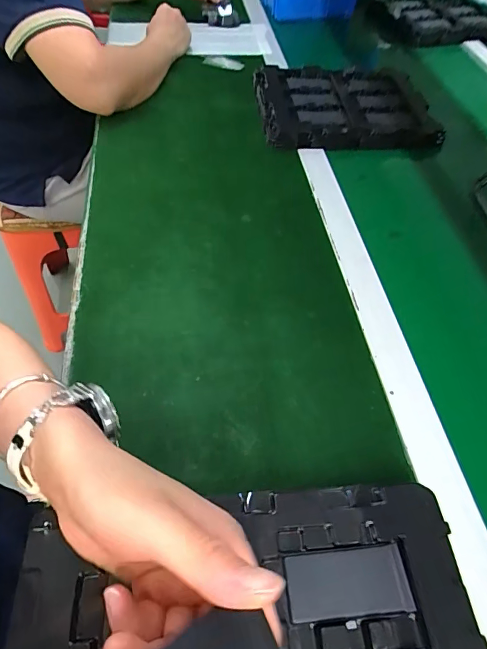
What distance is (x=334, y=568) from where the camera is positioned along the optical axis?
0.824ft

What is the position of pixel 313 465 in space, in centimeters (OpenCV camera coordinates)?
(6.0, 12.0, 33.6)

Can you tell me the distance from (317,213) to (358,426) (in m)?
0.276

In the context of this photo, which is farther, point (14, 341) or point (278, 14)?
point (278, 14)

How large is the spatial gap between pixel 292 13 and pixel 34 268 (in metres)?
0.851

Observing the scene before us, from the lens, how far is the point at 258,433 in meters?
0.347

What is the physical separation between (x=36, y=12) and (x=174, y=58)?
0.288m

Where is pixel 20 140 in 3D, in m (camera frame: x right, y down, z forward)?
(-0.392, -0.324, 0.692)

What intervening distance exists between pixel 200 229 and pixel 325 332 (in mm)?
195

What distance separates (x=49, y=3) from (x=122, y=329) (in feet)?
1.519

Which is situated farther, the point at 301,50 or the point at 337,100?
the point at 301,50

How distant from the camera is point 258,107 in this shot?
0.627 metres

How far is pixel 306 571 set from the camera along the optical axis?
24.9 centimetres

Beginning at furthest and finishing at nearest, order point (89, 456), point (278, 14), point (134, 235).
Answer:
point (278, 14), point (134, 235), point (89, 456)

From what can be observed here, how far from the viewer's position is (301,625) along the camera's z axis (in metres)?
0.236

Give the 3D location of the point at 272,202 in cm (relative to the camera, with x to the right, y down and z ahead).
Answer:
(3.7, -15.6, 50.4)

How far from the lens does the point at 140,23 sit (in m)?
0.807

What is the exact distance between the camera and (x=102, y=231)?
47.3cm

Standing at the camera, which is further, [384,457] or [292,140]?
[292,140]

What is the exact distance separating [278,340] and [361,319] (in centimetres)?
9.5

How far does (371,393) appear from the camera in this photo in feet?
1.228

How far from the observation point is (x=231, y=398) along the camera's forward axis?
36.3 centimetres

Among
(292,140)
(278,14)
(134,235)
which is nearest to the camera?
(134,235)
